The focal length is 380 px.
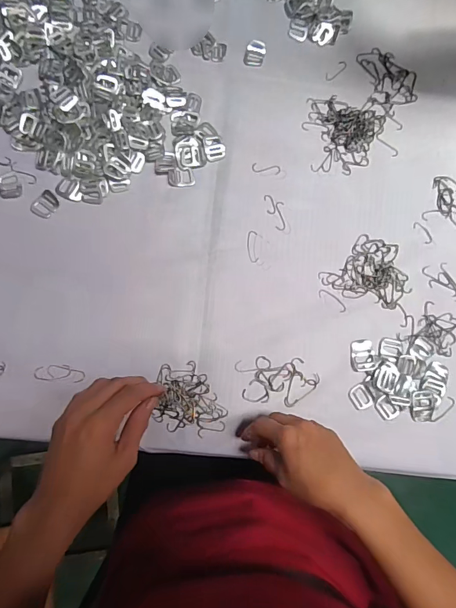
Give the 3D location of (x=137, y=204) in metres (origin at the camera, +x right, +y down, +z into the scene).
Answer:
(-0.114, -0.126, 0.485)

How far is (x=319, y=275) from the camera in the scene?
1.629 feet

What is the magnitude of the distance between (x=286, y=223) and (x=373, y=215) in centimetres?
12.2

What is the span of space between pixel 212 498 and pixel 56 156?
17.22 inches

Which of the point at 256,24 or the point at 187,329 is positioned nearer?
the point at 187,329

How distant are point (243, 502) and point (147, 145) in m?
0.430

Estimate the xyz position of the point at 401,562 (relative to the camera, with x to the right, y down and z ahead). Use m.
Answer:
(0.132, 0.196, 0.292)

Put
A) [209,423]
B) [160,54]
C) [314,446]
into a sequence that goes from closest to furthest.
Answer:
[314,446] < [209,423] < [160,54]

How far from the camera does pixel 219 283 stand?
18.97 inches

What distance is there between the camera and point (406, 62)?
546mm

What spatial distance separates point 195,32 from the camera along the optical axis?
524mm

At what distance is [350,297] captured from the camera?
49.3cm

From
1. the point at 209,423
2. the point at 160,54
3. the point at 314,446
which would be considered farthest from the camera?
the point at 160,54

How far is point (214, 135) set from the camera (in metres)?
0.503

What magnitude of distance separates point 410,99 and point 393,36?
0.100m

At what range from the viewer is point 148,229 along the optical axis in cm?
48.3

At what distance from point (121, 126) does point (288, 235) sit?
251mm

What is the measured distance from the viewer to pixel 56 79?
49.2cm

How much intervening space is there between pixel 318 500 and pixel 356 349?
0.212 metres

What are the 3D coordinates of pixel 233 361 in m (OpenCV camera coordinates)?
(0.007, 0.070, 0.472)

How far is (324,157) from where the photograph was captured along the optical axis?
51.8 cm

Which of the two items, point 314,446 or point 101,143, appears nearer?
point 314,446
